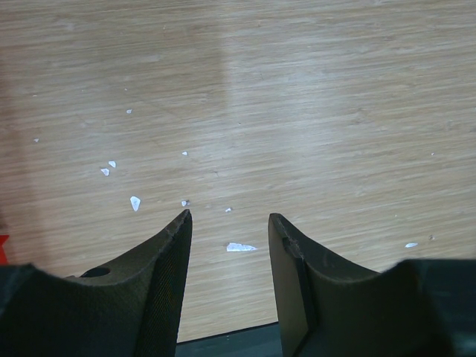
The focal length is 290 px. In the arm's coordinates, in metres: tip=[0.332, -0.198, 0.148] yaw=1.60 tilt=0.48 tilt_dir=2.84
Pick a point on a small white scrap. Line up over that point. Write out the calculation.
Small white scrap: pixel (134, 200)
Going straight down, the gripper lands at: (209, 140)
Error right in the image ≈ -0.075 m
Error up in the image ≈ -0.058 m
Image right, in the arm's axes = (cos(yaw), sin(yaw)) = (cos(1.60), sin(1.60)) = (-0.029, 1.000)
Image up, in the arm's axes = (-sin(yaw), cos(yaw)) = (-1.000, -0.029)
Move = error right × image right + error up × image up = -0.075 × (-0.029, 1.000) + (-0.058) × (-1.000, -0.029) = (0.060, -0.073) m
New position = tip + move = (0.332, -0.198) + (0.060, -0.073) = (0.392, -0.271) m
Distance to move = √(0.060² + (-0.073)²) = 0.094 m
Lined up before the move (within 0.02 m)? 0.094 ≥ 0.02, so no
